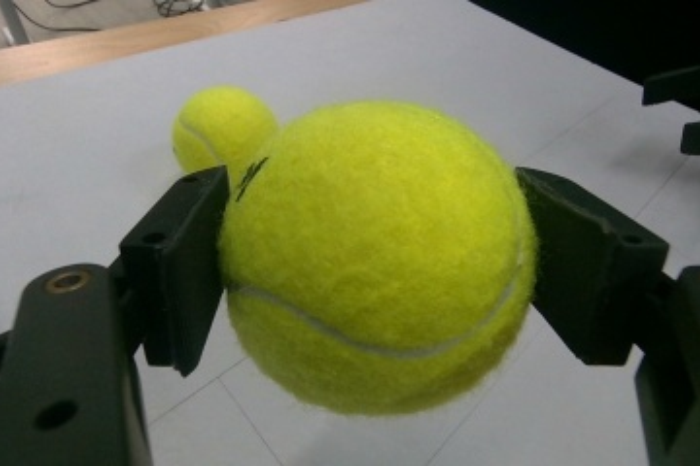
3 cm of clearance, enough for the tennis ball seen at <378, 241>? Answer yes or no. Answer: No.
Let me know the depth of the tennis ball seen at <378, 241>. Answer: Approximately 7.5 cm.
